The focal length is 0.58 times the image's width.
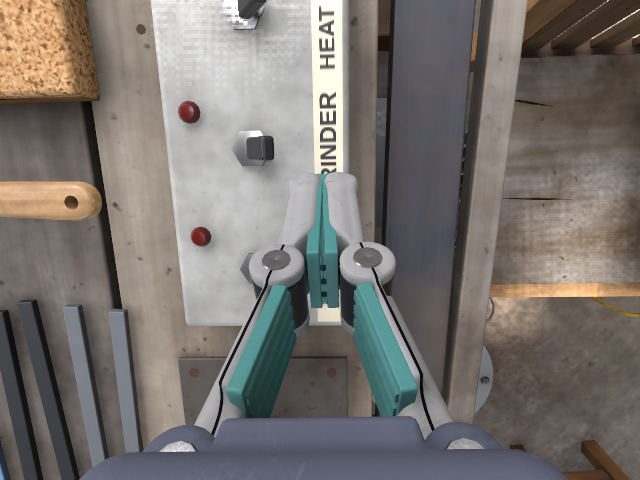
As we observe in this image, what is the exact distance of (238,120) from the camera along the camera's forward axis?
21.0cm

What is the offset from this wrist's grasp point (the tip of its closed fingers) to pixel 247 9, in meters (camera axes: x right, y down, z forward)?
(-0.036, -0.103, 0.045)

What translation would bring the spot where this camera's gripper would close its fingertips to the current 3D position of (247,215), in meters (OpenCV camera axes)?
(-0.044, -0.008, 0.086)

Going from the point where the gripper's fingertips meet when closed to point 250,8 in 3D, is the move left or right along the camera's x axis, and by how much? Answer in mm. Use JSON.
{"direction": "left", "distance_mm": 34}

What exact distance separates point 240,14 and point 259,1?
2.2 centimetres

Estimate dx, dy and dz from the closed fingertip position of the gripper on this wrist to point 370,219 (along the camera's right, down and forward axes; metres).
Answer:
(0.034, -0.008, 0.131)

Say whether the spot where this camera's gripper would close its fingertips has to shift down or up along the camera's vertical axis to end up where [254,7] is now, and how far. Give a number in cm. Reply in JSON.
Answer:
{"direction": "up", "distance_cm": 10.2}

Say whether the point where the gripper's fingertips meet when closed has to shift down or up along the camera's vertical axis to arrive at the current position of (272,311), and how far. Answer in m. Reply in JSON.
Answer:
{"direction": "down", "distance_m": 0.023}

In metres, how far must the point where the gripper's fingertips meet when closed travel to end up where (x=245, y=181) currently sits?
0.097

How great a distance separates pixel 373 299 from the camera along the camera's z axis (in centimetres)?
9.1

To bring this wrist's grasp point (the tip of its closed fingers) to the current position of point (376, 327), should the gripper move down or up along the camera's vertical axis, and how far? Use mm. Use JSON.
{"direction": "down", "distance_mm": 26}

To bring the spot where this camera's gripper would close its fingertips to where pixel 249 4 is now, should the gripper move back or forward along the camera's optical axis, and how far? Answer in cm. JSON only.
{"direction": "forward", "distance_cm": 4.0}

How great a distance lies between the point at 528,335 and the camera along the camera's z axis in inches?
43.83

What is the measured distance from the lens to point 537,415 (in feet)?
3.853

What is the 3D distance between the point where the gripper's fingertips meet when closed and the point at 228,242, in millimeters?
107

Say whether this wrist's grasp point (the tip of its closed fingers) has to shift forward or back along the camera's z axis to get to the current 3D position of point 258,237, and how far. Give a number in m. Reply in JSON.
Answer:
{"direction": "forward", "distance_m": 0.089}

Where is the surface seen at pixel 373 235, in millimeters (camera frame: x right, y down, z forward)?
(38, -3, 270)

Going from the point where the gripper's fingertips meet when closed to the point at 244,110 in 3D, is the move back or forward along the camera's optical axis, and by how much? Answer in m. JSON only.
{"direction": "forward", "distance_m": 0.073}
